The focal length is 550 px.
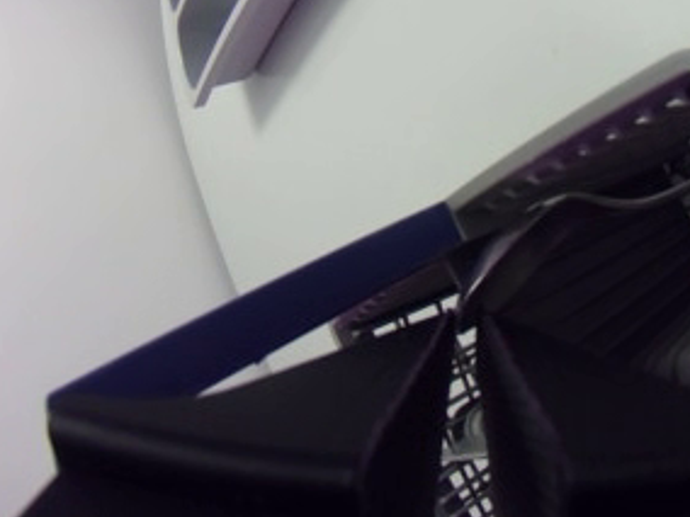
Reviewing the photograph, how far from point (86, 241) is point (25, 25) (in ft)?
1.168

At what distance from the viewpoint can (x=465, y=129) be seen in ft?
0.883

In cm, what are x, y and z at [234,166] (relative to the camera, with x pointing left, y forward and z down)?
(11.7, 56.3, -9.3)

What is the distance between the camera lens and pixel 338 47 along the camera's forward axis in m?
0.344

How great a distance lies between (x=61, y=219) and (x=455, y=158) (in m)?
0.553

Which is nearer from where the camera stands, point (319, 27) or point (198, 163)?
point (319, 27)

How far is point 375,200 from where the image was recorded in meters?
0.356

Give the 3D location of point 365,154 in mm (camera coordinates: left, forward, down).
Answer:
(-13, 352, -67)

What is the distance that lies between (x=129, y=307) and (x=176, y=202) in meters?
0.153

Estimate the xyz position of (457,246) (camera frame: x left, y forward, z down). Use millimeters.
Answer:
(-23, 112, -2)

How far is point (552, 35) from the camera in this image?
206 mm

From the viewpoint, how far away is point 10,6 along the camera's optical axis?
0.676 m

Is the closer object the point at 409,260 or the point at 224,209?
the point at 409,260

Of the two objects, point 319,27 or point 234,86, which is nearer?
point 319,27

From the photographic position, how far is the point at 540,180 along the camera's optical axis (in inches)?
4.04

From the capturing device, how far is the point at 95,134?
68.8 cm

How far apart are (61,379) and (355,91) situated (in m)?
0.490

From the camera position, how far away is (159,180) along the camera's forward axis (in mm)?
708

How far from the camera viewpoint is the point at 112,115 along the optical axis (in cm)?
70.6

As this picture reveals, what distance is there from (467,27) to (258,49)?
224 mm

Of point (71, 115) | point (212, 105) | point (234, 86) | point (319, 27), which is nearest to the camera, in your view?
point (319, 27)

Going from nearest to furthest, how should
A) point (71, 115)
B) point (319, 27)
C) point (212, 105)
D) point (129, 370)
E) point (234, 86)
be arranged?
point (129, 370) < point (319, 27) < point (234, 86) < point (212, 105) < point (71, 115)

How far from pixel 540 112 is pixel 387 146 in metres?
0.120
